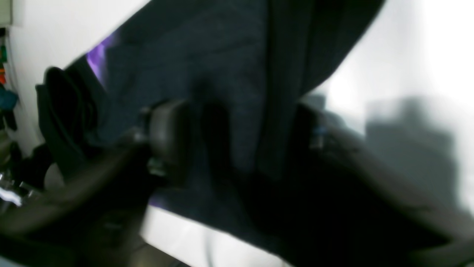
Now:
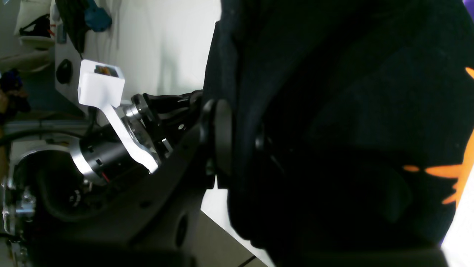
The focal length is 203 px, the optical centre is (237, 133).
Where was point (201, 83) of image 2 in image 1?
hidden
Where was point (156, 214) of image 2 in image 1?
on the gripper
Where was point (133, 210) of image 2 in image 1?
on the gripper
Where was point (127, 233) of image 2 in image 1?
on the gripper
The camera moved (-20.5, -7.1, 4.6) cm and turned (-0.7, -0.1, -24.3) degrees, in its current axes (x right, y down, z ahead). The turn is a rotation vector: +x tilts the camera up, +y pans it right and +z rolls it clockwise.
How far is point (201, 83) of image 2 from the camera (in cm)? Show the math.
In image 1: hidden, so can't triangulate
Depth by eye ≈ 31.1 cm
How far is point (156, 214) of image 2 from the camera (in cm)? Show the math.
In image 1: it moves with the camera, so can't triangulate
Depth by eye ≈ 5.5 cm
